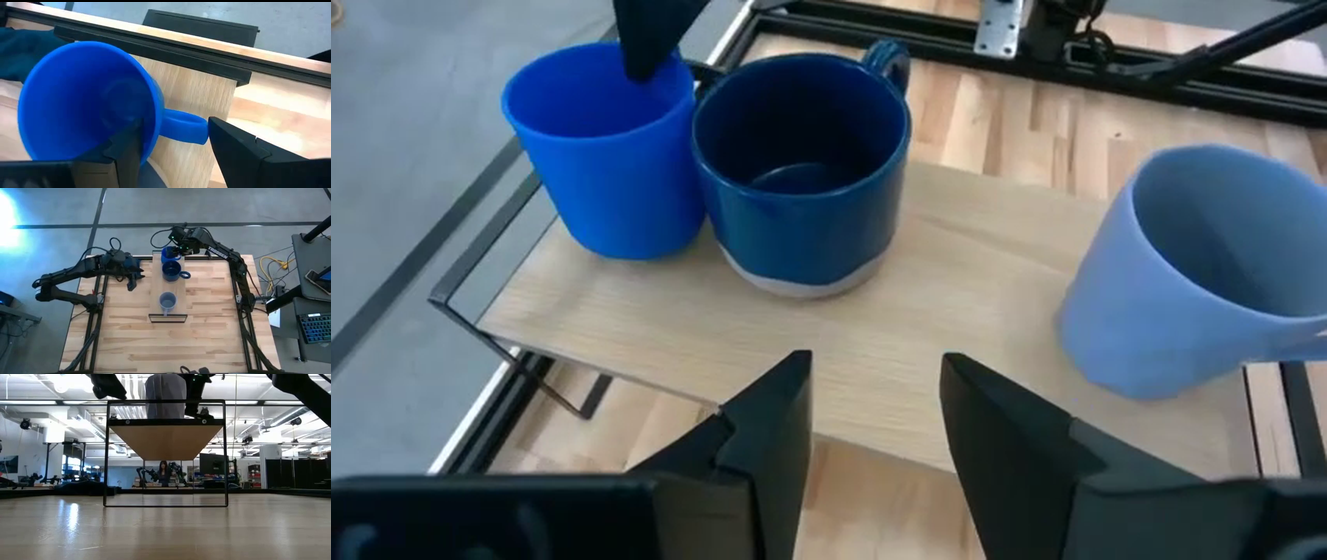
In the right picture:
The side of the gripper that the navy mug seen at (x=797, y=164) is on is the left.
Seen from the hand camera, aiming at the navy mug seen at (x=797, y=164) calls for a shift up.
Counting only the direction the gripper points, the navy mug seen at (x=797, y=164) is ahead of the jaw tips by 236 millimetres.
